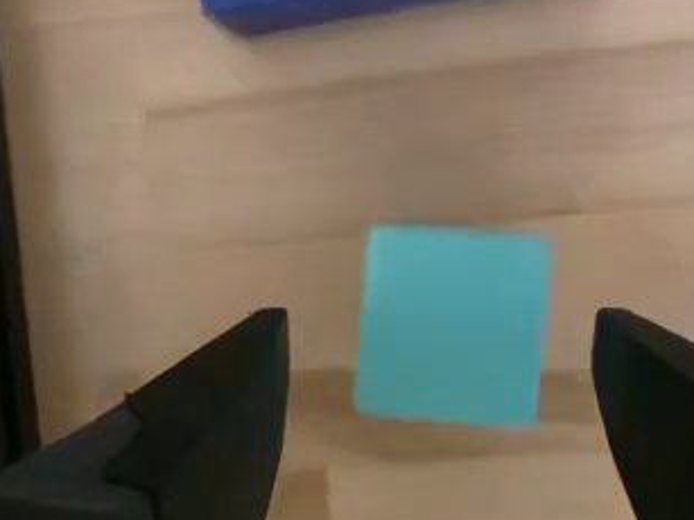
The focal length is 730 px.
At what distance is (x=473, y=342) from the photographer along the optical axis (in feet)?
0.385

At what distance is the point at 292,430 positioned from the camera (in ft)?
0.478

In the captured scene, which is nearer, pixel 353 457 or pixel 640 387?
pixel 640 387

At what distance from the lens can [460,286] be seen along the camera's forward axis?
0.384 feet

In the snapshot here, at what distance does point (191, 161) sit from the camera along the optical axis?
141 millimetres

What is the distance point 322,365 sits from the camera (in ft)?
0.474

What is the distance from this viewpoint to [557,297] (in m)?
0.143

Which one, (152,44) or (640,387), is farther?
(152,44)

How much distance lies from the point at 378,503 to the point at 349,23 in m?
0.094

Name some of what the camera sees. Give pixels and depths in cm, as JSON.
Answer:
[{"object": "teal block", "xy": [455, 326], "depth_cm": 11.7}]

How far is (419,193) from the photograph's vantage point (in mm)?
141

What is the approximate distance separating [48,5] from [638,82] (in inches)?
4.54

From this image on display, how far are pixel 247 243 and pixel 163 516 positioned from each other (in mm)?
81

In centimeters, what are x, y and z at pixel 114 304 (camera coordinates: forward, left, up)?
(14.4, 4.5, -0.8)

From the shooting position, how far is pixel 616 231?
0.141 m

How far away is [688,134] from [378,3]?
65 millimetres

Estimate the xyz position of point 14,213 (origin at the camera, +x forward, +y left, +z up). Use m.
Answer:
(0.143, 0.065, 0.009)
